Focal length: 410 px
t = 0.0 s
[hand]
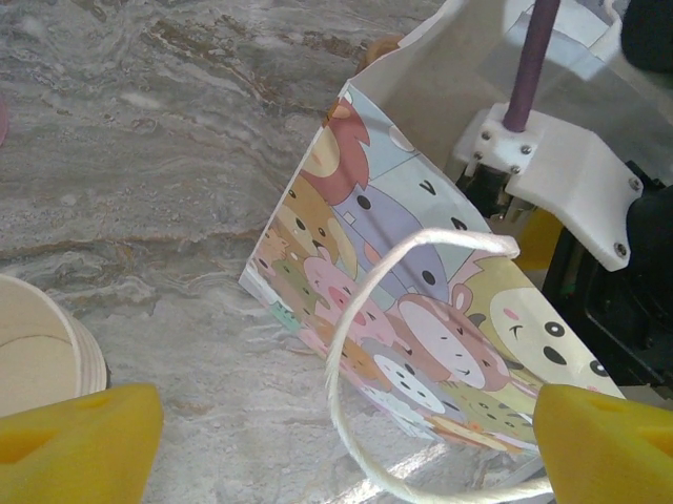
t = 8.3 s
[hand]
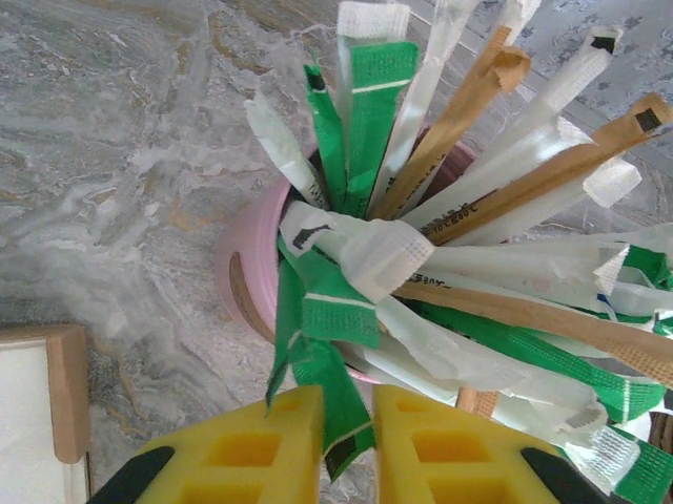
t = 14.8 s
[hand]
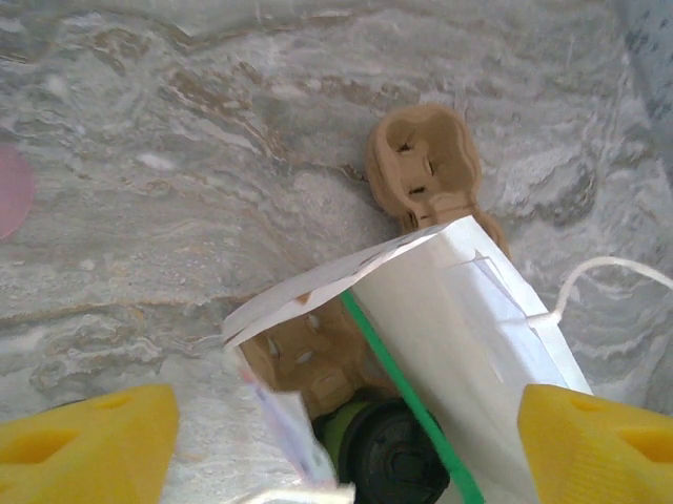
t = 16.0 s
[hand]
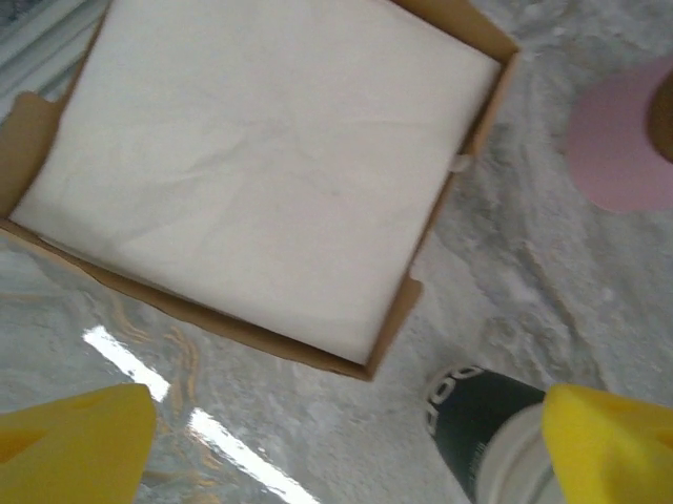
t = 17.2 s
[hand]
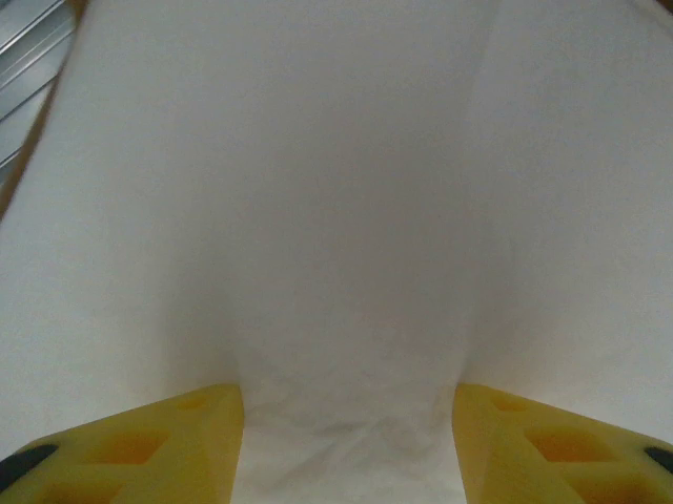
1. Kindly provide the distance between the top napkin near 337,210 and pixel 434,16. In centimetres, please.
approx. 3.8 cm
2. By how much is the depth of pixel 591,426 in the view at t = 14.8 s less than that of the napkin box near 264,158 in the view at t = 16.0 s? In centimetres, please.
15.8 cm
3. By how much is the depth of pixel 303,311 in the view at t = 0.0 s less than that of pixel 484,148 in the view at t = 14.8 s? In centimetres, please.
21.0 cm
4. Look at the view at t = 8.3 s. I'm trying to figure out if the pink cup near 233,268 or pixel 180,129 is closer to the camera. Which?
the pink cup near 233,268
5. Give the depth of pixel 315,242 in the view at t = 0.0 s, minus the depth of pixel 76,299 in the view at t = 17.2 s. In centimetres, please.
12.5 cm
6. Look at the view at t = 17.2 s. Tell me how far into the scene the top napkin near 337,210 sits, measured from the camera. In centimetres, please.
approx. 8.2 cm
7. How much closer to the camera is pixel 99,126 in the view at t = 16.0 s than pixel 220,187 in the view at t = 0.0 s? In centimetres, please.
17.3 cm
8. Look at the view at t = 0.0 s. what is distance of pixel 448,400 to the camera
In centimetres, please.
approx. 23.2 cm
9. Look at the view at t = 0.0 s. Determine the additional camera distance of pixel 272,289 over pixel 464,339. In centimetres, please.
approx. 13.7 cm
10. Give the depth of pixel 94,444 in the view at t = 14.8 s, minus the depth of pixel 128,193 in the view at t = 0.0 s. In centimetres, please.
-28.8 cm
